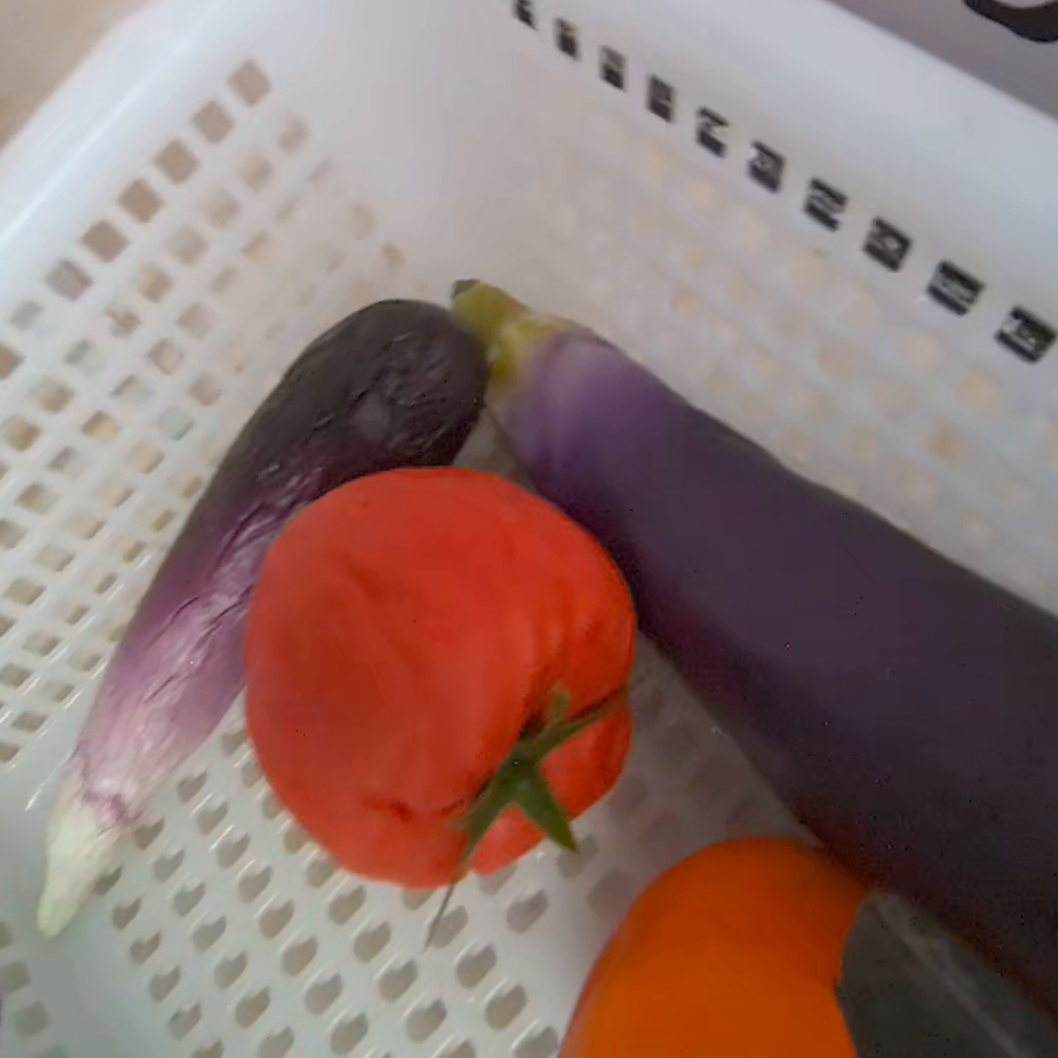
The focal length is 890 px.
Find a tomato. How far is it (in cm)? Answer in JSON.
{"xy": [441, 639], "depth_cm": 14.5}
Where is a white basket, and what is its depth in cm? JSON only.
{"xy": [449, 73], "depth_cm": 18.6}
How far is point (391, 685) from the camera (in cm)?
14.4
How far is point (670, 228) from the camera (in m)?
0.17
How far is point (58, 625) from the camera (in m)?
0.22
